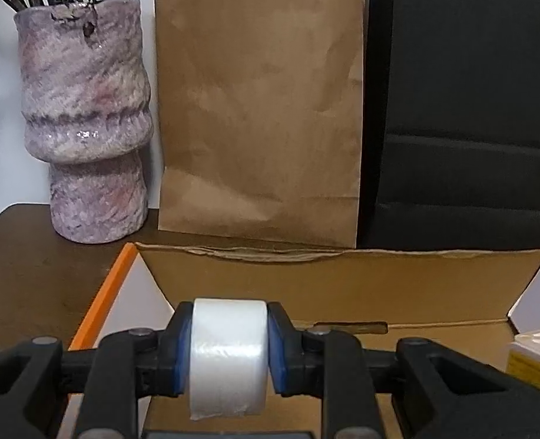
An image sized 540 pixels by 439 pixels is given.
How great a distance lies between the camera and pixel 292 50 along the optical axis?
1.274 ft

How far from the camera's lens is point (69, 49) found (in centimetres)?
33.0

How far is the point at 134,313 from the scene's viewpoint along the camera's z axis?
26.9cm

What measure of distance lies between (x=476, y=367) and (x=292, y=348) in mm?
47

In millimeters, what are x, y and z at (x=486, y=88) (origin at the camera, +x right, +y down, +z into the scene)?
(197, -115, 350)

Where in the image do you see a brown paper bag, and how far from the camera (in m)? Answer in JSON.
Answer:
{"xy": [257, 105], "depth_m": 0.409}

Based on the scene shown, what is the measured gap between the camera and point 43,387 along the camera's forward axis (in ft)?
0.246

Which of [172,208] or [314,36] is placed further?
[172,208]

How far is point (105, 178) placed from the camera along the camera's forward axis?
1.344 ft

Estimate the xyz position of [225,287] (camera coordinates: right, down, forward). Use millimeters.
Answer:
(-32, 50, 318)

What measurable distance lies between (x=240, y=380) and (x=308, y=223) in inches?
12.79

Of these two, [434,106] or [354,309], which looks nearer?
[354,309]

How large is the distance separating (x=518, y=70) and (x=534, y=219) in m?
0.154

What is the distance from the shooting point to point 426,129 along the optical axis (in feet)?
1.207

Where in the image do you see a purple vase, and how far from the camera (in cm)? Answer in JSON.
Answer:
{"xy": [86, 122], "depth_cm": 36.5}

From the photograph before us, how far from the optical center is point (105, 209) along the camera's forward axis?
1.380 feet

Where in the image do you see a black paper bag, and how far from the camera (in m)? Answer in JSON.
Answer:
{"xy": [487, 93], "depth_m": 0.351}

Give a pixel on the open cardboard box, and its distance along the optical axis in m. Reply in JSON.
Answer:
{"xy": [351, 282], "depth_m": 0.317}

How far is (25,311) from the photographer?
32.8 centimetres

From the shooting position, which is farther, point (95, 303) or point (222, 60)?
point (222, 60)

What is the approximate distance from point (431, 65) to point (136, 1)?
0.897ft
